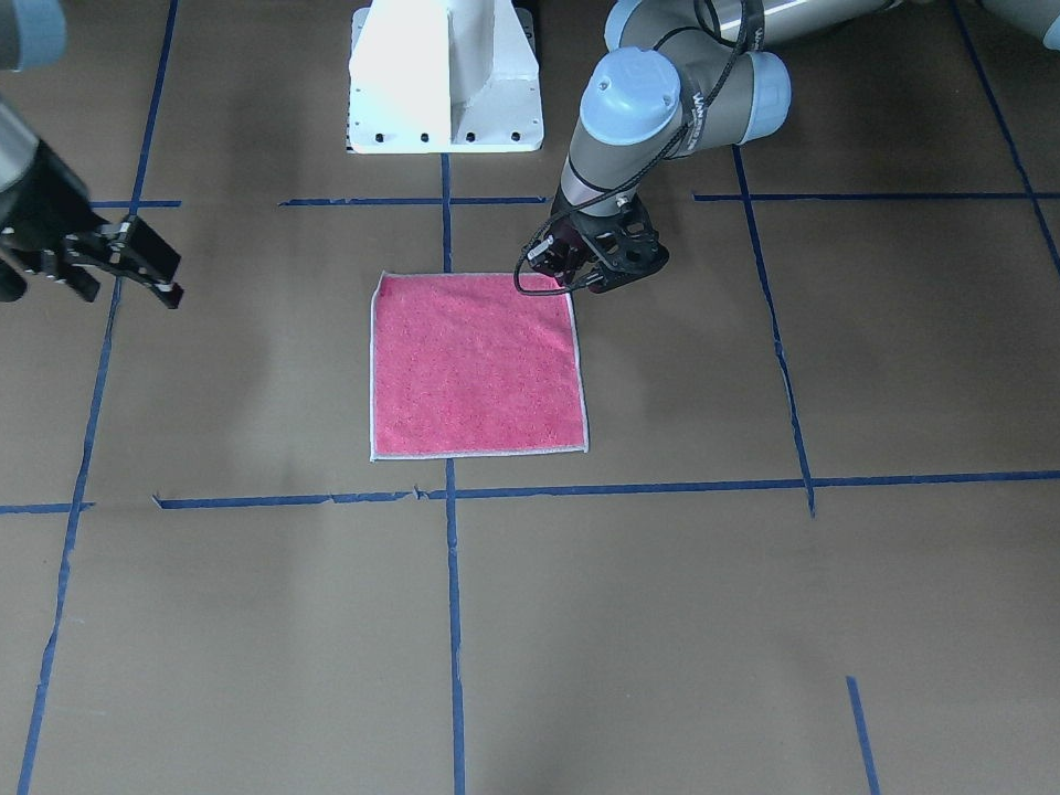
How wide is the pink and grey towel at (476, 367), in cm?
24.9
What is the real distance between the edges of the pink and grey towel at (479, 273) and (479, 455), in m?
0.237
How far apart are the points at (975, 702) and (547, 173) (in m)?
0.781
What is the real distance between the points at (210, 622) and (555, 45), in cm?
90.6
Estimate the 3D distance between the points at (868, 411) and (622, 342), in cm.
29.7
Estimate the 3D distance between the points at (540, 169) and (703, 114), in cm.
38.7
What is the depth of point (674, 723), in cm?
75.1
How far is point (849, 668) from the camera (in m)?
0.779
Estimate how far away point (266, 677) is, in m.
0.754
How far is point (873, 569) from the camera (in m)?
0.818
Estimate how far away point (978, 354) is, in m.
0.935
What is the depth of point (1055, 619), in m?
0.808
